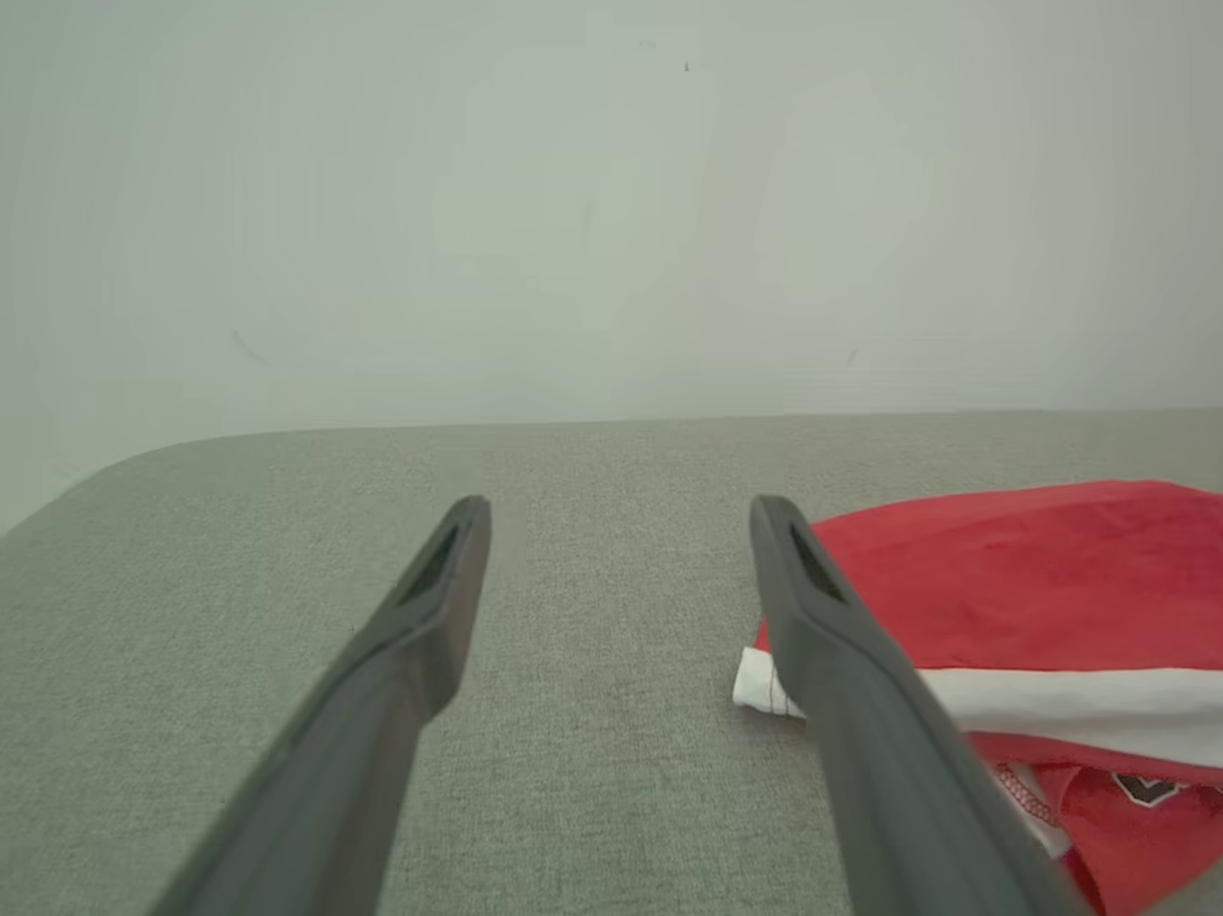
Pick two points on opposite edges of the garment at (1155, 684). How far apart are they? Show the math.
Physical size ≈ 13.4 cm
Edge pixels: (1137, 483), (1175, 888)
Size in the image = sqrt((1175 - 1137)^2 + (888 - 483)^2) = 407 px
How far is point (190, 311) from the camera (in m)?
0.53
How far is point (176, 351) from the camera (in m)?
0.54
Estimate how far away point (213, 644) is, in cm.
25.9
